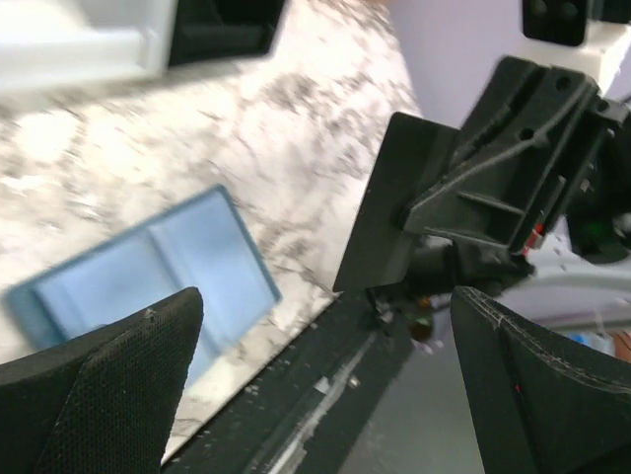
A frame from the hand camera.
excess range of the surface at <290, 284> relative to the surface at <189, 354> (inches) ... 9.4
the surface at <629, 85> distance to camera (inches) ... 22.5
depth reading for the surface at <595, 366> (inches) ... 2.9
